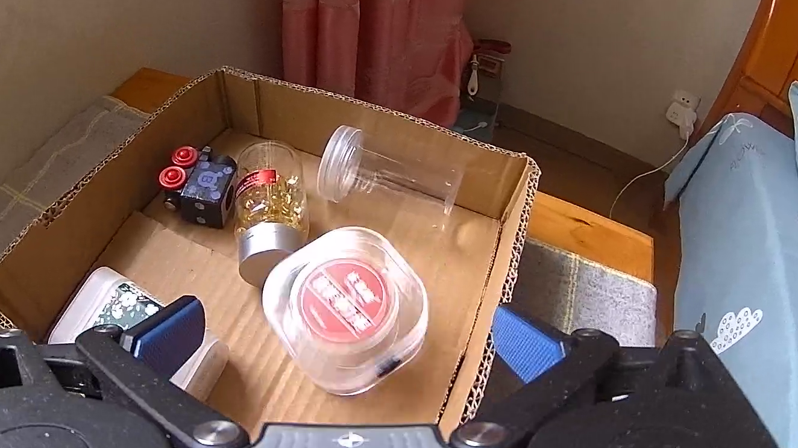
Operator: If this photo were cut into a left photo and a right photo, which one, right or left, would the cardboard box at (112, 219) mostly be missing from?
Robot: Right.
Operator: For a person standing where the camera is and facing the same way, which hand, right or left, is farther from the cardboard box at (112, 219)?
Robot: Right.
